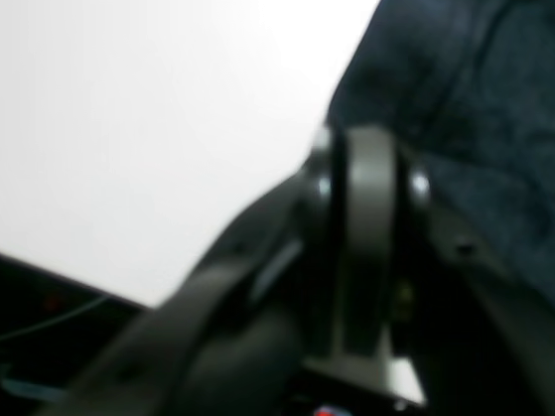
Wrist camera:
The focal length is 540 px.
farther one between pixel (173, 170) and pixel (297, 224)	pixel (173, 170)
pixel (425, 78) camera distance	123 mm
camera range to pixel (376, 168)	96 mm
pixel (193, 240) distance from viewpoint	122 mm
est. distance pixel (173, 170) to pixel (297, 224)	45 mm
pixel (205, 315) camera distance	71 mm
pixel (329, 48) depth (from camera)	127 mm
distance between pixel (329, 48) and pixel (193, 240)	55 mm
